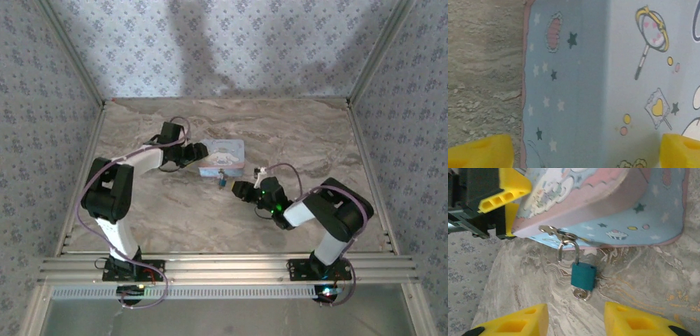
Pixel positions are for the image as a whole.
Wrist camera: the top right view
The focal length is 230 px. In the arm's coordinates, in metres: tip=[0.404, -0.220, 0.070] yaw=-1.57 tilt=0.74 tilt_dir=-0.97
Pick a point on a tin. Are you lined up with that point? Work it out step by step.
Tin: at (625, 96)
Going straight down, the gripper lands at: (585, 147)
Offset right in the image: about 0.003 m
Offset up in the image: about 0.024 m
Image right, in the arm's axes = (cos(yaw), sin(yaw)) = (cos(-1.57), sin(-1.57)) = (0.001, -1.000)
Image up, in the arm's axes = (-sin(yaw), cos(yaw)) = (1.000, 0.001)
Move = offset right * image right + offset up * image up = 0.003 * (0.001, -1.000) + 0.024 * (1.000, 0.001) = (0.024, -0.003) m
New position = tip + move = (0.404, -0.220) + (0.024, -0.003) = (0.428, -0.223) m
Length of the move = sqrt(0.024^2 + (-0.003)^2) = 0.024 m
Lined up (within 0.02 m)? 0.024 >= 0.02, so no
